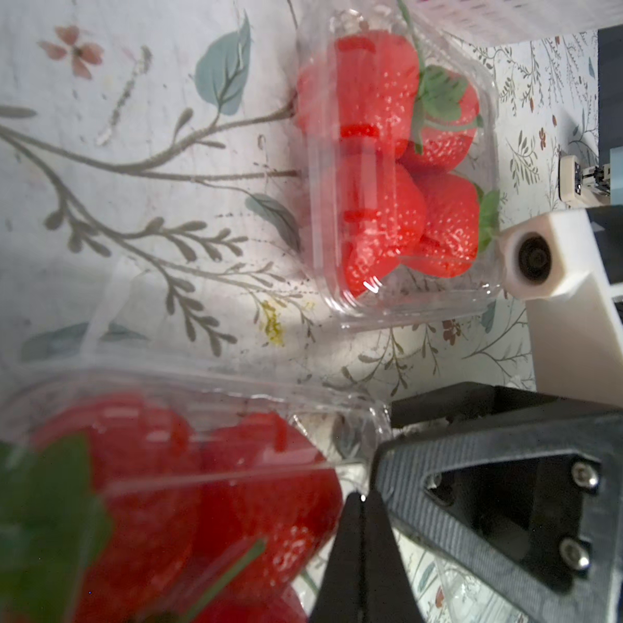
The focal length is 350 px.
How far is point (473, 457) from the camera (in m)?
0.10
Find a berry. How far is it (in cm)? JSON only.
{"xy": [443, 256], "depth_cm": 13.3}
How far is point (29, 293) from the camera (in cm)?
7.7
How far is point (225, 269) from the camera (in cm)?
10.8
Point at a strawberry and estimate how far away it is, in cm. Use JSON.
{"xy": [370, 61], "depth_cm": 10.1}
